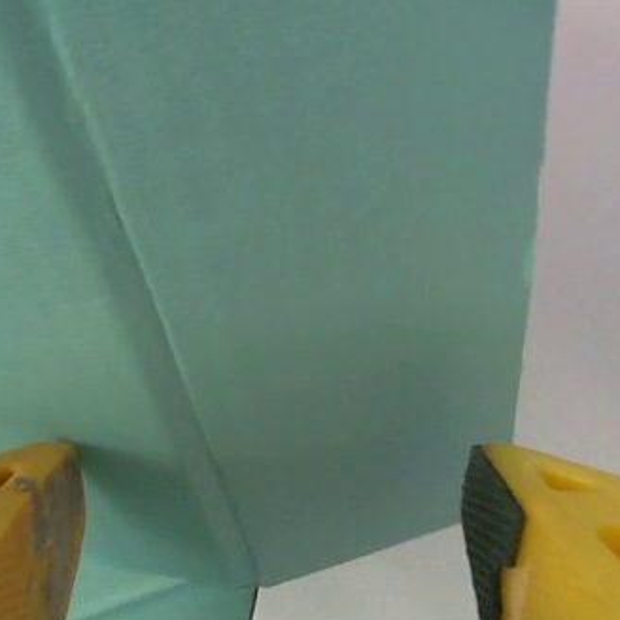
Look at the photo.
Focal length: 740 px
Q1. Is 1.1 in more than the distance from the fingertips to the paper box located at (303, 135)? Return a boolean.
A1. False

